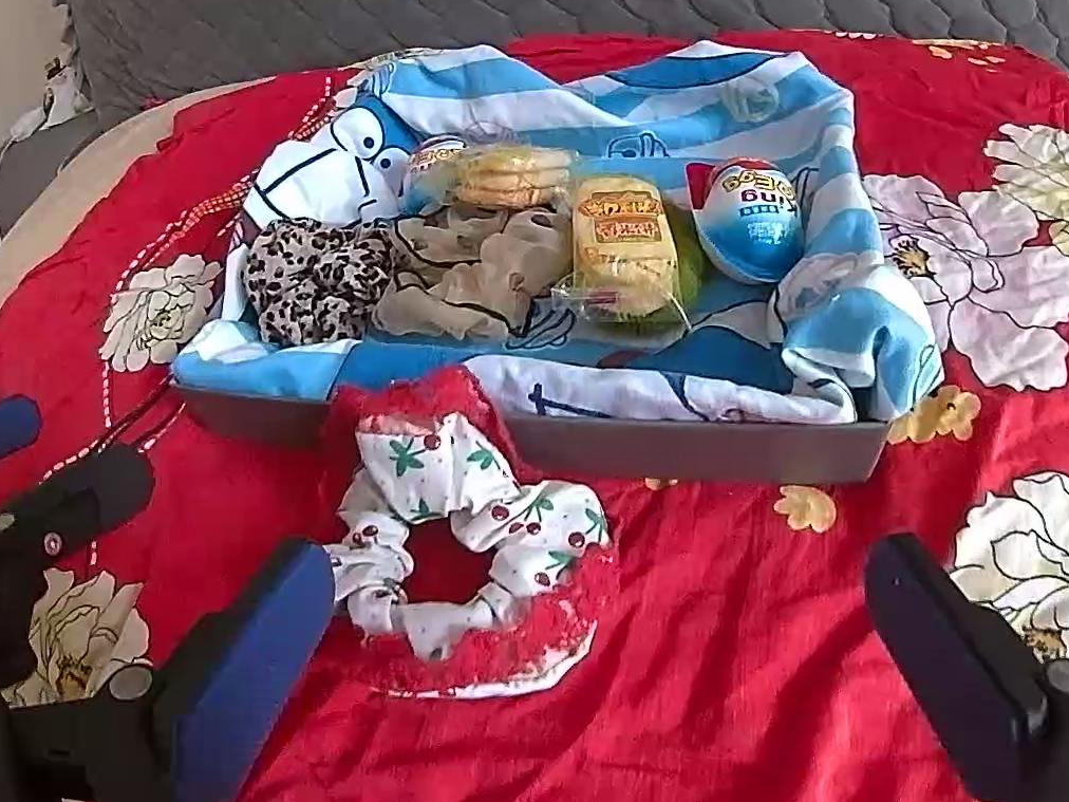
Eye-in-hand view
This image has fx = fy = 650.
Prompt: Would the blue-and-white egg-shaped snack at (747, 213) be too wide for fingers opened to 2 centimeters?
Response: yes

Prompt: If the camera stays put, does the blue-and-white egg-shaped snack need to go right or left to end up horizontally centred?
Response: left

